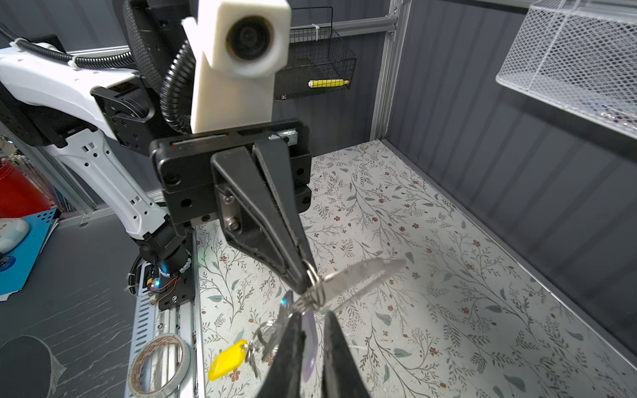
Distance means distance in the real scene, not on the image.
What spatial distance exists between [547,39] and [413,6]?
45.9 centimetres

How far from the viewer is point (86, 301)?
52.1 centimetres

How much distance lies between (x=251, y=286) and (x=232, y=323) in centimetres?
7.7

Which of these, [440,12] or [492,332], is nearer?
[492,332]

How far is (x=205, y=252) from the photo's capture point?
0.60m

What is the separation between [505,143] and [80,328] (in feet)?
3.28

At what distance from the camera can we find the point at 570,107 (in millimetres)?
348

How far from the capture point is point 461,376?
0.43 m

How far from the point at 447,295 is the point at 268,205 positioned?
1.767 feet

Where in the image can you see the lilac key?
(310, 346)

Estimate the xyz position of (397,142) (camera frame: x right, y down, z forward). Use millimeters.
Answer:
(307, -207, 931)

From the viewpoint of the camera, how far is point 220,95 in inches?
5.37

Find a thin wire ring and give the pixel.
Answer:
(318, 290)

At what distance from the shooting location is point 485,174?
2.085 feet

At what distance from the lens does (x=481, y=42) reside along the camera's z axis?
54.8 cm

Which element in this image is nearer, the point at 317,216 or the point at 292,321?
the point at 292,321

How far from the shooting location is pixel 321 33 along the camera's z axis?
2.157ft

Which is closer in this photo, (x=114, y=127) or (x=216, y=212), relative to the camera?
(x=216, y=212)

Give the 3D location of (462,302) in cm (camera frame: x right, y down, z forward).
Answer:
(30.3, 20.3, 51.4)
